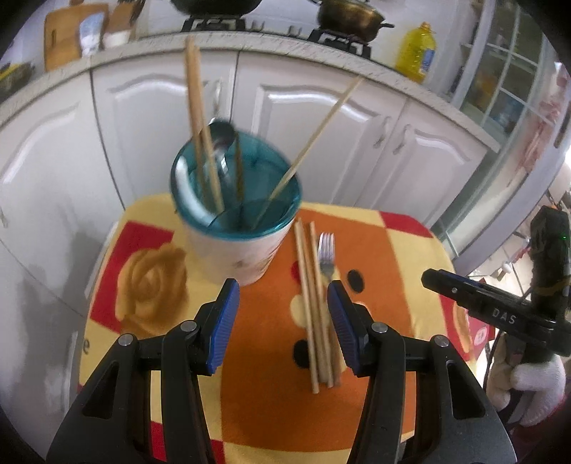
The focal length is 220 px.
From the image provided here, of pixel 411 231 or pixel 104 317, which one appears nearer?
pixel 104 317

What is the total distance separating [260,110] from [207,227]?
454mm

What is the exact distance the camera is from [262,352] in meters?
0.21

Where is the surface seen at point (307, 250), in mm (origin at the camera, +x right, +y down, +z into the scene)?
(36, 24, 309)

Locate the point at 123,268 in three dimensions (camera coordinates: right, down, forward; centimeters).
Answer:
(-21.1, 4.7, 23.5)

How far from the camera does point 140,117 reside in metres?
0.47

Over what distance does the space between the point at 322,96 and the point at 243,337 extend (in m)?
0.54

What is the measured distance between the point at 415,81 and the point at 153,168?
45.12 inches

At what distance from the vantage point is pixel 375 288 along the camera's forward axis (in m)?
0.29

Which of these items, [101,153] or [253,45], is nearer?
[253,45]

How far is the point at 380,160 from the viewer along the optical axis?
60.8cm

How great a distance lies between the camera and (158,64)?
357 mm

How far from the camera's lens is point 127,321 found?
0.20 metres

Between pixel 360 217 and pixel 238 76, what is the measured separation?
426 mm

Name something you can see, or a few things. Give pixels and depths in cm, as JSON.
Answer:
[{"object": "silver metal fork", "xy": [326, 250], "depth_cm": 31.6}]

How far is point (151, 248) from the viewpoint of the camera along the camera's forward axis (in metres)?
0.27

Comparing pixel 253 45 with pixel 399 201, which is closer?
pixel 253 45

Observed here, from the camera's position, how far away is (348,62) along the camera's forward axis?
0.37 m
